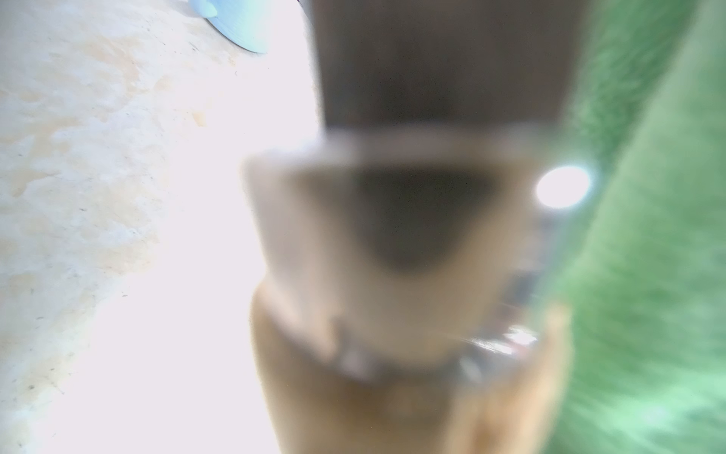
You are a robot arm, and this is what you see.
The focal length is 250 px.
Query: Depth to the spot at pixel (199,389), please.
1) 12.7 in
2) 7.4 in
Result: 2
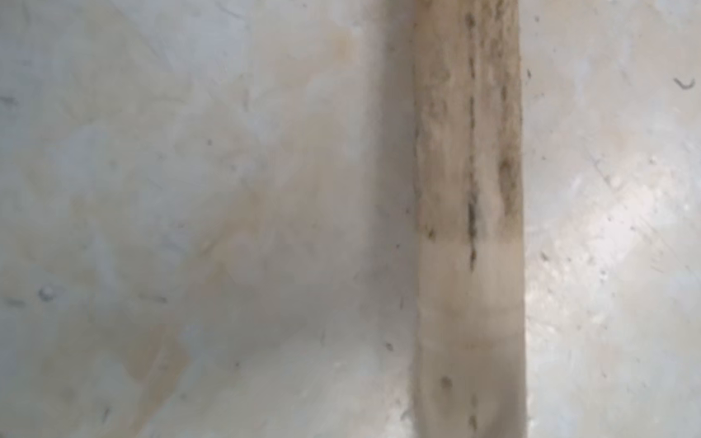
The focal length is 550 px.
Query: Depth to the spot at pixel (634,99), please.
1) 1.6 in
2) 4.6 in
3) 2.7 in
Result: 2
